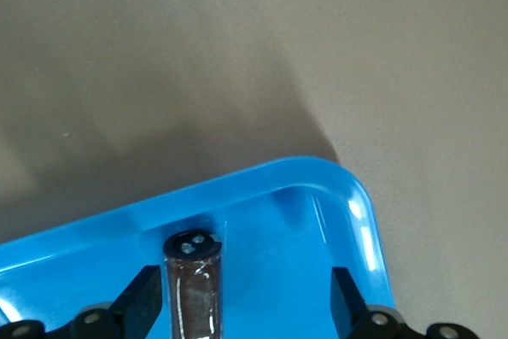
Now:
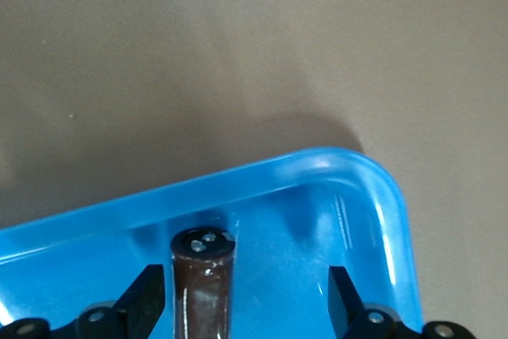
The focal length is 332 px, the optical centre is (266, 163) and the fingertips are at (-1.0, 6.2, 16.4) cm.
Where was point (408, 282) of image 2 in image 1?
[380, 272]
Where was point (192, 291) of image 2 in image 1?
[184, 289]
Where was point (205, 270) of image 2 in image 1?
[195, 269]
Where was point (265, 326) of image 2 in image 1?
[256, 316]
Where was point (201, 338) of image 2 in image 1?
[194, 330]
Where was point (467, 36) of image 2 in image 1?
[427, 45]
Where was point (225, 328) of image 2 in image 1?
[217, 320]
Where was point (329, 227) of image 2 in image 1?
[308, 225]
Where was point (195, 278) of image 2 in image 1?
[186, 278]
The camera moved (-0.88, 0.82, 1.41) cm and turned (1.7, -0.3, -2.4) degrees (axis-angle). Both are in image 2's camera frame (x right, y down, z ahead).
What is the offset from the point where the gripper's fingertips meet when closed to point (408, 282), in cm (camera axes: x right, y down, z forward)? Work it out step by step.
Match in image 1: (380, 272)
Lens distortion: small
Corrected for the turn = (380, 272) rotated by (-1.7, 0.3, 2.4) degrees = (378, 288)
Disparity in x = 378 - 408 = -30 px
Pixels from centre = 378 - 266 = 112 px
Depth = (focal length * move right - pixels from centre * move ahead) / disparity = (332 * (-0.88) - 112 * 1.41) / (-30) = (-292.16 - 157.92) / (-30) = -450.08 / (-30) = 15.0 cm
Right of the camera = (x - centre x) * depth / focal length = (408 - 266) * 15.0 / 332 = 6.4 cm
Down from the camera = (y - centre y) * depth / focal length = (282 - 163) * 15.0 / 332 = 5.4 cm
From the fingertips = (right, down, depth) - fingertips = (6.4, 5.4, 15.0) - (-1.0, 6.2, 16.4) = (7.4, -0.8, -1.4) cm
Between the fingers? no
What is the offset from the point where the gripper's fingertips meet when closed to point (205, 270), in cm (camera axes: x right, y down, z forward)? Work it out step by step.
Match in image 1: (195, 269)
Lens distortion: small
Corrected for the turn = (195, 269) rotated by (-1.7, 0.3, 2.4) degrees = (192, 277)
Disparity in x = 192 - 205 = -13 px
Pixels from centre = 192 - 266 = -74 px
Depth = (focal length * move right - pixels from centre * move ahead) / disparity = (332 * (-0.88) - (-74) * 1.41) / (-13) = (-292.16 - (-104.34)) / (-13) = -187.82 / (-13) = 14.4 cm
Right of the camera = (x - centre x) * depth / focal length = (205 - 266) * 14.4 / 332 = -2.6 cm
Down from the camera = (y - centre y) * depth / focal length = (270 - 163) * 14.4 / 332 = 4.6 cm
From the fingertips = (right, down, depth) - fingertips = (-2.6, 4.6, 14.4) - (-1.0, 6.2, 16.4) = (-1.6, -1.6, -2.0) cm
Between the fingers? maybe
